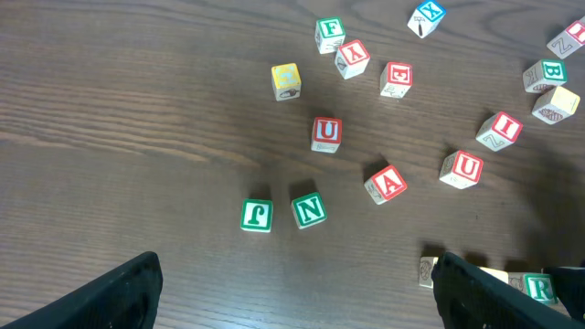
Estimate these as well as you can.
For the yellow-faced cube at (285, 72) to get to the red-faced cube at (385, 185), it must be dragged across the image to the right.
Moving the green-lettered cube at (257, 209) over to the red-faced cube at (385, 185) requires a horizontal shift in the frame to the right.
Considering only the image's vertical axis, the way the yellow-faced cube at (285, 72) lies from the green-lettered cube at (257, 209) is up.
the on-screen vertical direction for getting the yellow-faced cube at (285, 72) to the red-faced cube at (385, 185) is down
